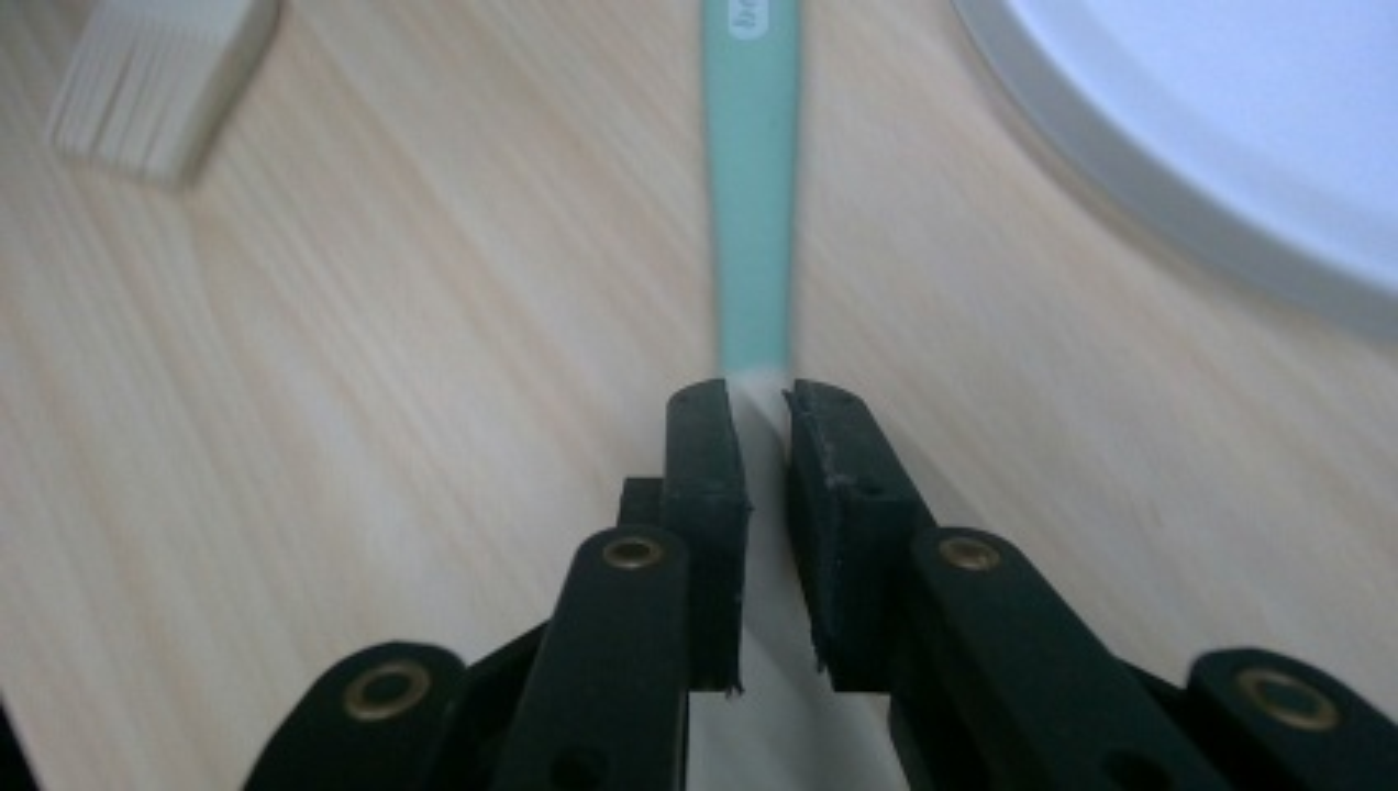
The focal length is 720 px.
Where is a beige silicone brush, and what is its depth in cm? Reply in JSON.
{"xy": [166, 54], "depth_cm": 13.7}
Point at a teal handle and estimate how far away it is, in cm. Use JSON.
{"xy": [736, 87], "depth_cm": 12.7}
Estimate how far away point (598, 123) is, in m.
0.131
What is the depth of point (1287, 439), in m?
0.108
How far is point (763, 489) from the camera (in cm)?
9.7
